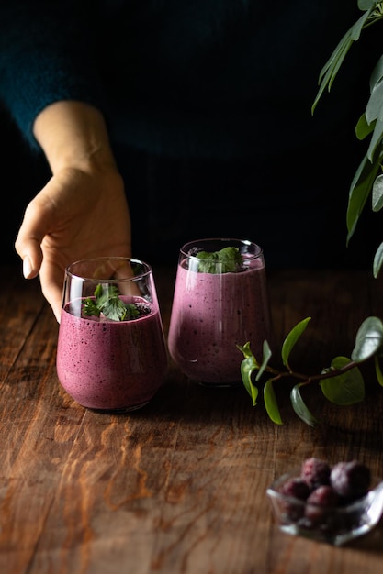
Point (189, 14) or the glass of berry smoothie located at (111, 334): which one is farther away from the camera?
Point (189, 14).
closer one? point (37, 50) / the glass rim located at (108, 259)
The glass rim located at (108, 259).
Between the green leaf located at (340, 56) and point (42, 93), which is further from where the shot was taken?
Point (42, 93).
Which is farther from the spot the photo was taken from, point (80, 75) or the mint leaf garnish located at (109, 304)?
Point (80, 75).
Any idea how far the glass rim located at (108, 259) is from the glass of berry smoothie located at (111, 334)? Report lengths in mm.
Roughly 86 millimetres.
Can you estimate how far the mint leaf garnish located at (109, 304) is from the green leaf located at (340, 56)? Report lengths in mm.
Roughly 249 millimetres.
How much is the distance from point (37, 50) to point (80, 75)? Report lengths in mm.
Roughly 52 millimetres.
